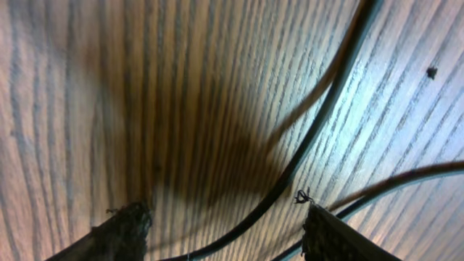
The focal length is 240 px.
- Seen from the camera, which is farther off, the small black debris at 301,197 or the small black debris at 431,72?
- The small black debris at 301,197.
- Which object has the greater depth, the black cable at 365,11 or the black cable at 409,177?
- The black cable at 409,177.
